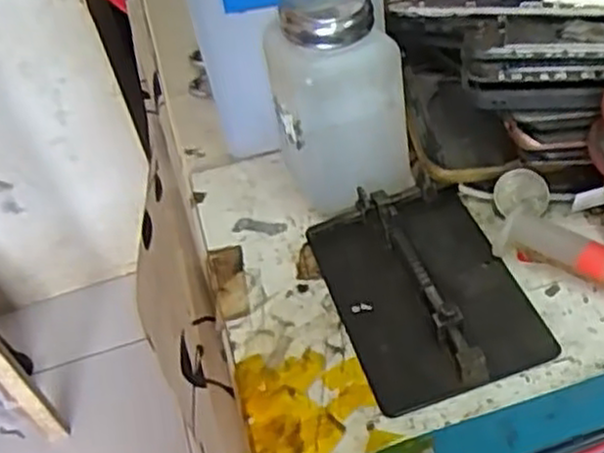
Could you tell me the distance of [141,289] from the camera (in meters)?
0.695

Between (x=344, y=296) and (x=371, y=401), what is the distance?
0.058 metres

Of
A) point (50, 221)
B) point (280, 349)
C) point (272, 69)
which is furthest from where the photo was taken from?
point (50, 221)

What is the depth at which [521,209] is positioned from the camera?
341mm

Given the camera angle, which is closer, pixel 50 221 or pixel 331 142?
pixel 331 142

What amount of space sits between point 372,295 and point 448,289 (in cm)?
3.5

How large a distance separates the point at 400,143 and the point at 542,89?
0.241 ft

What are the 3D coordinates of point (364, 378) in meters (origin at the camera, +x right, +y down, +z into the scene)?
(0.027, 0.064, 0.310)

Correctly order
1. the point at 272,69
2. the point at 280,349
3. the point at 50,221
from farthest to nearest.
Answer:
the point at 50,221
the point at 272,69
the point at 280,349

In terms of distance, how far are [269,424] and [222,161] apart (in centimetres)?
18.6

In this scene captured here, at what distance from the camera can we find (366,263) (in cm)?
35.4

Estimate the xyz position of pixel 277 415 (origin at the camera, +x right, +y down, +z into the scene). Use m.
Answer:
(-0.009, 0.077, 0.303)

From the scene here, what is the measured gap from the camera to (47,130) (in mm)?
1515

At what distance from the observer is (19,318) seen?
1.749 metres

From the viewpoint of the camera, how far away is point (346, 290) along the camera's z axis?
0.345 m

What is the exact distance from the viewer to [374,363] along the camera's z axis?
0.316m

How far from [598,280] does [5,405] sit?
1405 millimetres

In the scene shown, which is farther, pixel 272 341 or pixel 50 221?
pixel 50 221

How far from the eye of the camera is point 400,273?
13.52 inches

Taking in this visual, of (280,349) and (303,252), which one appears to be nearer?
(280,349)

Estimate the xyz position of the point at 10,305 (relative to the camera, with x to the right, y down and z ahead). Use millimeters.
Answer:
(-626, 179, 1729)

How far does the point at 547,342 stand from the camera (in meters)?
0.307
